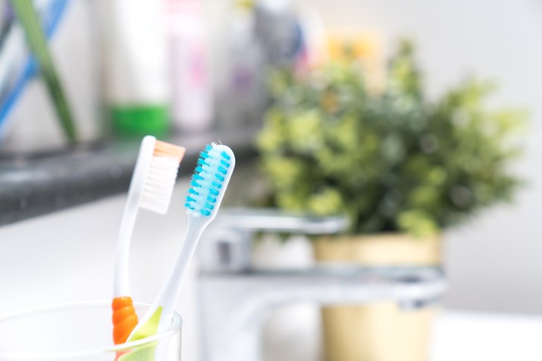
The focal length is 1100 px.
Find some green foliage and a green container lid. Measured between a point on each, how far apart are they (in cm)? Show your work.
Green foliage: pixel (386, 149), depth ~ 82.2 cm
Green container lid: pixel (140, 120), depth ~ 88.0 cm
Difference across the image ~ 19.3 cm
Depth difference = 88.0 - 82.2 = 5.8 cm
Distance = sqrt(difference across the image**2 + depth difference**2) = sqrt(19.3**2 + 5.8**2) = 20.2 cm
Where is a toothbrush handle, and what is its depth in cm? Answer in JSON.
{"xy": [170, 285], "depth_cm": 44.9}
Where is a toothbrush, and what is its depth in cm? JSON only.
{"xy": [197, 222], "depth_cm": 44.6}
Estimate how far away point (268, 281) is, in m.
0.74
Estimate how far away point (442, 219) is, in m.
0.84
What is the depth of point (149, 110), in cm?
88.4
